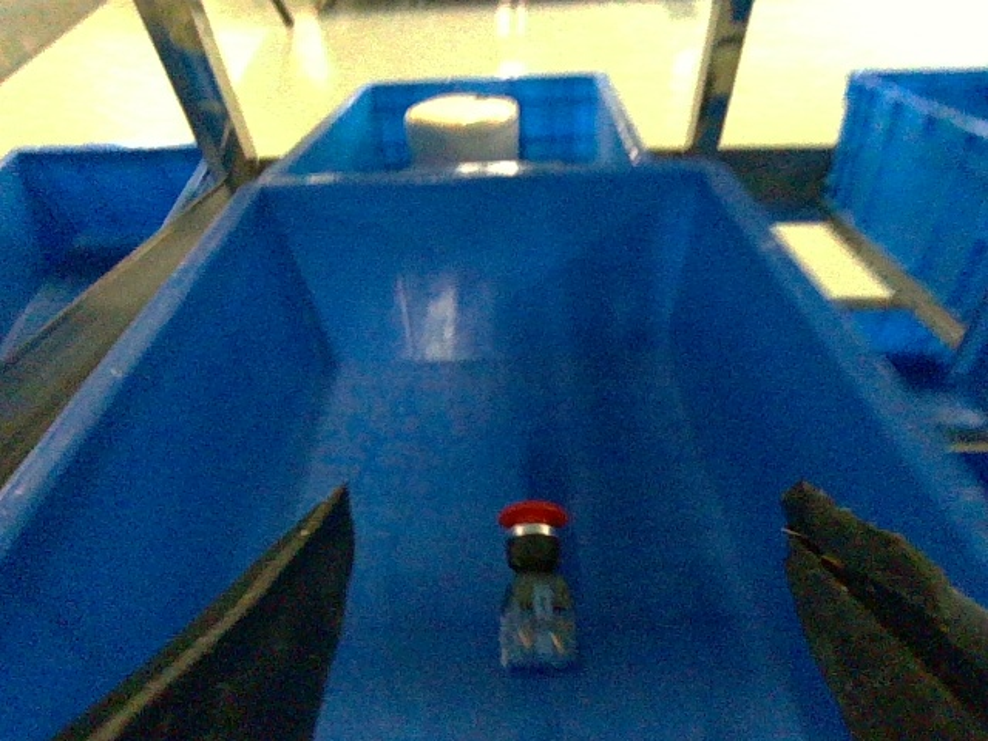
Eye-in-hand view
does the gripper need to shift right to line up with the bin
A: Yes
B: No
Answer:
B
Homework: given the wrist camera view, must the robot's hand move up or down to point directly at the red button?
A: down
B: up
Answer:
A
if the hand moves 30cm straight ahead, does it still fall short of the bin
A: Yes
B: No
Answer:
A
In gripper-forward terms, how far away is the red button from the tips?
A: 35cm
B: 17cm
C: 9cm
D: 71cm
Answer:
B
